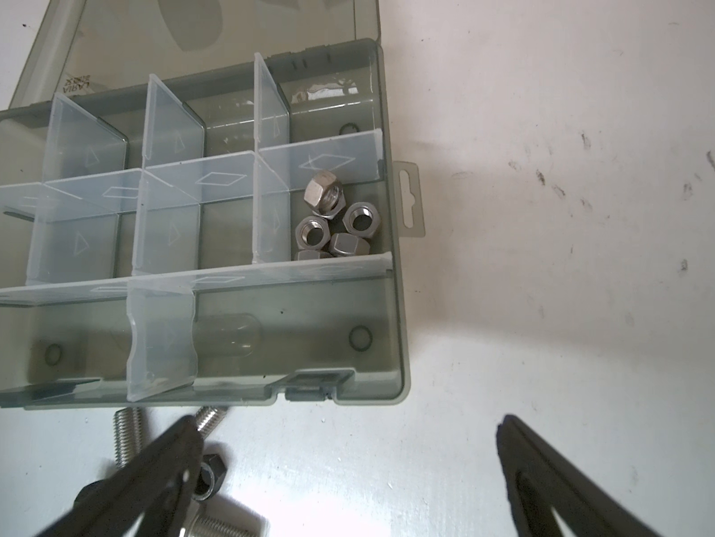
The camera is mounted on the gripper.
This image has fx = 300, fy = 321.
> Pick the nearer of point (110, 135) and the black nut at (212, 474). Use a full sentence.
Of the black nut at (212, 474) and point (110, 135), the one nearer the lens is the black nut at (212, 474).
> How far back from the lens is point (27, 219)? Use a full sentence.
From where the picture was taken, point (27, 219) is about 22.3 cm away.
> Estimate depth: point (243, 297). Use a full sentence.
Point (243, 297) appears at a camera distance of 21.3 cm.
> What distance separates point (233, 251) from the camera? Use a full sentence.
By my estimate, point (233, 251) is 21.9 cm from the camera.
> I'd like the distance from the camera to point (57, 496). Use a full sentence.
Point (57, 496) is at a depth of 20.4 cm.
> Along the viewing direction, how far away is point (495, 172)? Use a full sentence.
The z-distance from the camera to point (495, 172) is 21.1 cm.
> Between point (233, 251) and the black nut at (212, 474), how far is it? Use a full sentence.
Measured point to point, the black nut at (212, 474) and point (233, 251) are 13.7 cm apart.
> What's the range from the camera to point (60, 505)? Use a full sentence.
The depth of point (60, 505) is 20.2 cm.
